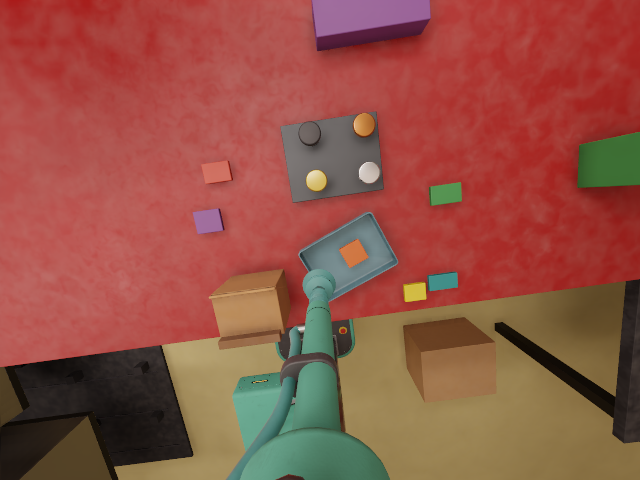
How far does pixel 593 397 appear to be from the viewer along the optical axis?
3.523 ft

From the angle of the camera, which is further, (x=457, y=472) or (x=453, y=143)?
(x=457, y=472)

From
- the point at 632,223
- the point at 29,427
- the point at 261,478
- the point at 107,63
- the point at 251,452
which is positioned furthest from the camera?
the point at 29,427

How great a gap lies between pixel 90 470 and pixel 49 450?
28.4cm

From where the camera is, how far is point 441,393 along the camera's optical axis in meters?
1.430

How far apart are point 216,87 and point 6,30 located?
0.498 meters

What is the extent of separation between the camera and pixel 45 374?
170.2cm

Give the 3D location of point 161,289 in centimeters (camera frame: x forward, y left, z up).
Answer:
(65.1, 45.0, -14.1)

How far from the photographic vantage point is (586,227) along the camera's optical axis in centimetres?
62.6

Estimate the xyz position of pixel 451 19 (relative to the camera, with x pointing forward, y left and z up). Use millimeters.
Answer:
(539, -309, 519)

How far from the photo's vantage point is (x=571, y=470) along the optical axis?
75.24 inches

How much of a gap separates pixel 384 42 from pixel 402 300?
2.168 feet

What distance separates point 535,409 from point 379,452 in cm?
127.9

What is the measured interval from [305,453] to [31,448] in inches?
76.88

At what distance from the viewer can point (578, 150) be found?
0.591m

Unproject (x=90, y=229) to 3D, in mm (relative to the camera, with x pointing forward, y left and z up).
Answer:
(620, 621, 28)

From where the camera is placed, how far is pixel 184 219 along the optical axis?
0.617m

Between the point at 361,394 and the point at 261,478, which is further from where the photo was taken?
the point at 361,394

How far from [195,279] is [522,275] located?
925mm

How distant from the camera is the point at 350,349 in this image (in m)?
1.418

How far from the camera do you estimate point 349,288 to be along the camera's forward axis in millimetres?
624

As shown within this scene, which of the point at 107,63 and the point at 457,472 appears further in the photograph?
the point at 457,472

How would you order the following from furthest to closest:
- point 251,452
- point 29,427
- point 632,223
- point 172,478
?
point 172,478
point 29,427
point 632,223
point 251,452
